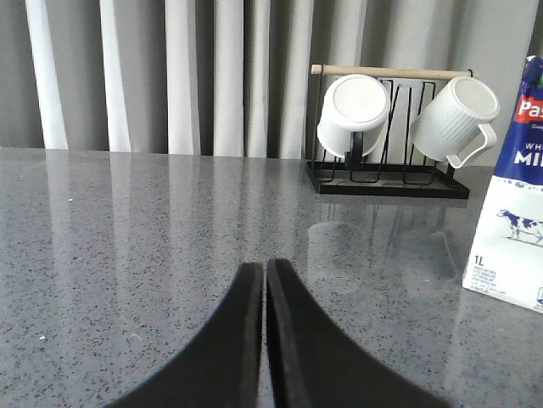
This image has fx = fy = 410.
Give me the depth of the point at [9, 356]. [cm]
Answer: 27.4 cm.
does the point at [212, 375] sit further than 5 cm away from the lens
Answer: Yes.
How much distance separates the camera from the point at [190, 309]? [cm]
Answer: 33.1 cm.
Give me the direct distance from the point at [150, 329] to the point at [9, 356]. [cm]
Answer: 8.9 cm.
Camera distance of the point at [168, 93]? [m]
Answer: 0.751 m.
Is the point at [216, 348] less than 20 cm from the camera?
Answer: Yes.
